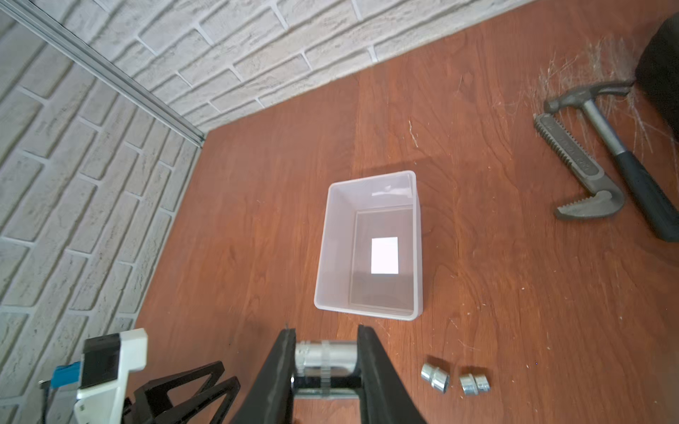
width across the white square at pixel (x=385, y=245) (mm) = 35
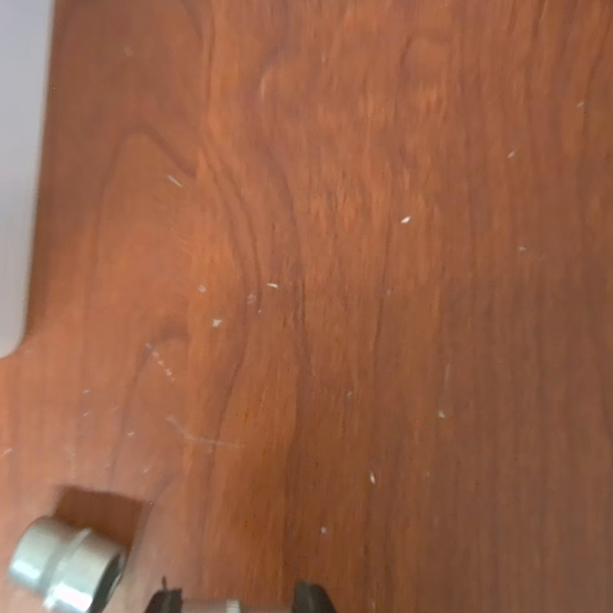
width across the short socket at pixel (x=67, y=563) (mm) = 25
